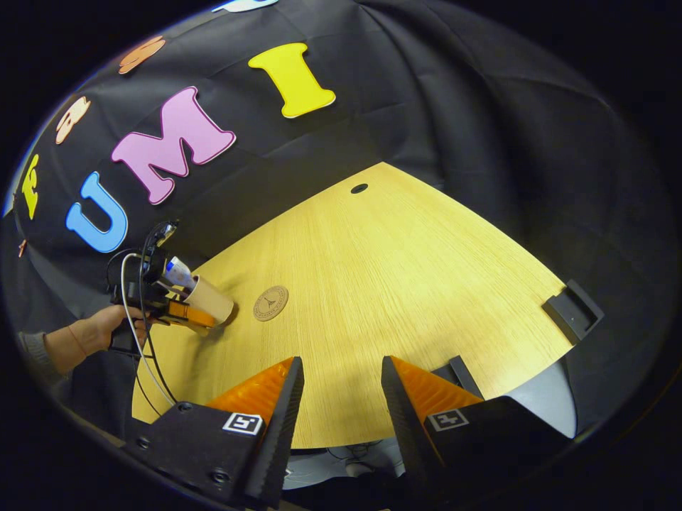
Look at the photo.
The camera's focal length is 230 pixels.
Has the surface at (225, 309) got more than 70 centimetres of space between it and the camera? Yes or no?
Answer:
no
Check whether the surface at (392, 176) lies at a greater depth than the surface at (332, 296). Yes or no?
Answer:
yes
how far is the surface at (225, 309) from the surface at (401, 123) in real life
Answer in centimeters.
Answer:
78.4 centimetres
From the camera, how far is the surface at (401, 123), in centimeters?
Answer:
61.5 centimetres
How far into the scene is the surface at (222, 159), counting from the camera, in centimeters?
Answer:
56.8 centimetres
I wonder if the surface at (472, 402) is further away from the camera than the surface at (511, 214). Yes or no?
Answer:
no
